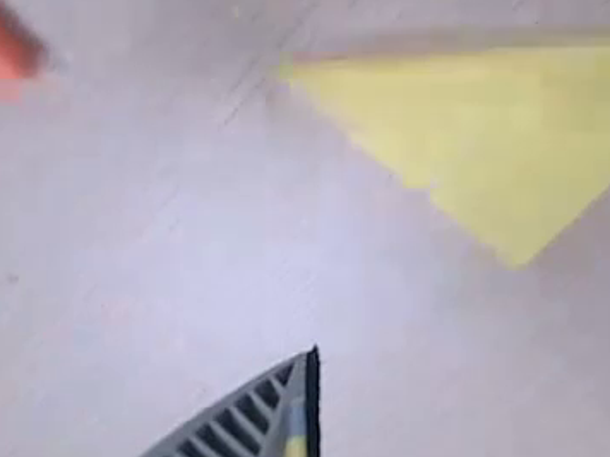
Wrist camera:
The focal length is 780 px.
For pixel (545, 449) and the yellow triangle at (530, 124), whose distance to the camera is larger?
pixel (545, 449)
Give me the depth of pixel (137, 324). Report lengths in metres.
0.175
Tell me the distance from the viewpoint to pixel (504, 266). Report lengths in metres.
0.174
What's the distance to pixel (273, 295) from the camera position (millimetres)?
174
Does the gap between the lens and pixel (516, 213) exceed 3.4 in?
yes
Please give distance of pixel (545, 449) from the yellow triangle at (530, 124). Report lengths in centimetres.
9.0
